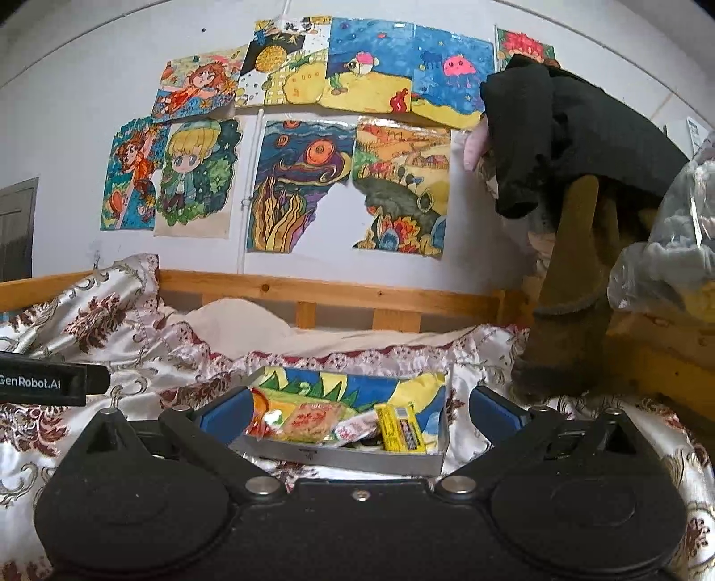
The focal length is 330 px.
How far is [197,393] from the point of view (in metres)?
0.492

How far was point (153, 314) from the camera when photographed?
63.4 cm

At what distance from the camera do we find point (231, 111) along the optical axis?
0.757m

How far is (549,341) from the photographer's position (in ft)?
1.359

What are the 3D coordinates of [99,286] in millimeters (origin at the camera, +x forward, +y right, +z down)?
(532, -538, -46)

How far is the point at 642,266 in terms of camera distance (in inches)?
10.21

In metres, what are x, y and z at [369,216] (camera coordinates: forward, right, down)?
(0.814, 0.019, -0.231)

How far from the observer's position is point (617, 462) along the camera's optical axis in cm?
5.2

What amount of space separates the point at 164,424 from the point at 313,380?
0.544 m

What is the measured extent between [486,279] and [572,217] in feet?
1.428

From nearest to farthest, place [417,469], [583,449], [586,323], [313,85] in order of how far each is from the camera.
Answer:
[583,449], [417,469], [586,323], [313,85]

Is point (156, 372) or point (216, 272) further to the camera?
point (216, 272)

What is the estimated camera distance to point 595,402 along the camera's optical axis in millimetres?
402

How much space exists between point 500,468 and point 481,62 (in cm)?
107.0

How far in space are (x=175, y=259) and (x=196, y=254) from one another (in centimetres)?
7.0

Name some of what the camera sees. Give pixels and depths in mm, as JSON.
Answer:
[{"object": "shallow grey cardboard tray", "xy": [349, 461], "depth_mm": 363}, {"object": "long yellow packet", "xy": [399, 429], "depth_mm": 405}, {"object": "pale orange-printed packet", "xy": [313, 420], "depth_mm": 442}]

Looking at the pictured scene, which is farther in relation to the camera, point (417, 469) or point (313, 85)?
point (313, 85)

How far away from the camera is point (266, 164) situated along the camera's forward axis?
2.584 feet
